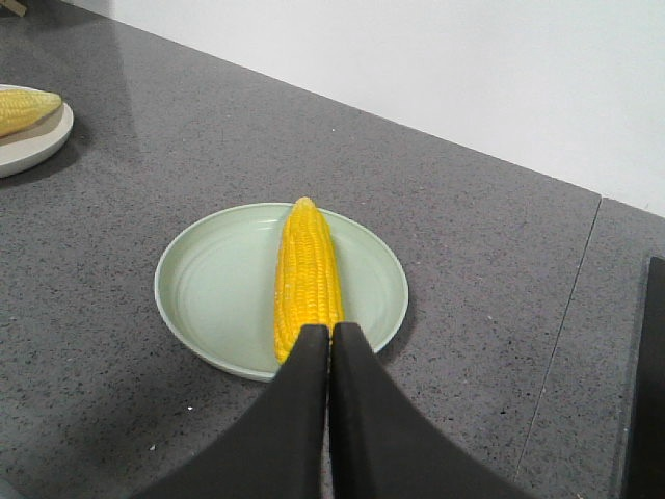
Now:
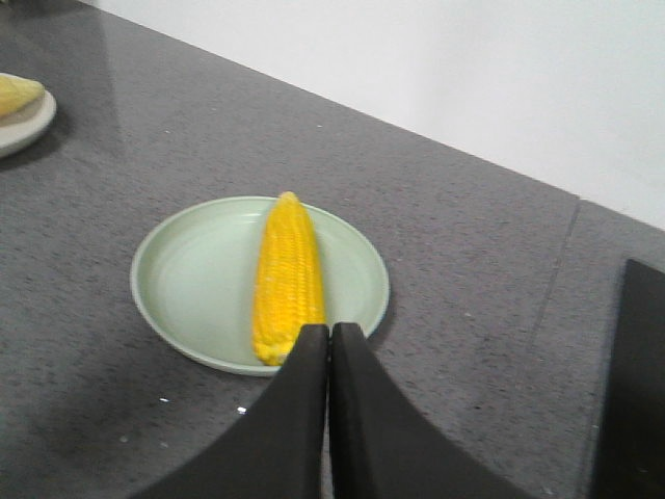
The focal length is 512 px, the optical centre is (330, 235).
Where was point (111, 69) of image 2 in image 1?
[127, 79]
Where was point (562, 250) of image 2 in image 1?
[584, 249]
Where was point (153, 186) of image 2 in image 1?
[171, 195]
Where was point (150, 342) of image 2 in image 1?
[174, 351]
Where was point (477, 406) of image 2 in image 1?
[503, 411]
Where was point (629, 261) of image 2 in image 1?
[653, 259]
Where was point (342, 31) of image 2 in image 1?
[354, 34]
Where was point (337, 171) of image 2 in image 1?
[353, 174]
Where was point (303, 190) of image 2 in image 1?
[319, 195]
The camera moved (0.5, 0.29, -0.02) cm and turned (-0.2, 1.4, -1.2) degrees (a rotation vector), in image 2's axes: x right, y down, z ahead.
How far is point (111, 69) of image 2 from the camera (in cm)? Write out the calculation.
Same point in image 1: (127, 79)
Lens distortion: small
Without the rotation = (127, 79) rotated by (0.2, -1.4, 1.2) degrees = (116, 71)
Shift in x = 116 - 111 = 5 px, too small to triangulate
Depth by eye ≈ 70.5 cm
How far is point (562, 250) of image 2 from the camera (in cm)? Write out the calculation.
Same point in image 1: (584, 249)
Lens distortion: small
Without the rotation = (584, 249) rotated by (0.2, -1.4, 1.2) degrees = (568, 252)
Shift in x = 568 - 562 = 6 px, too small to triangulate
Depth by eye ≈ 50.7 cm
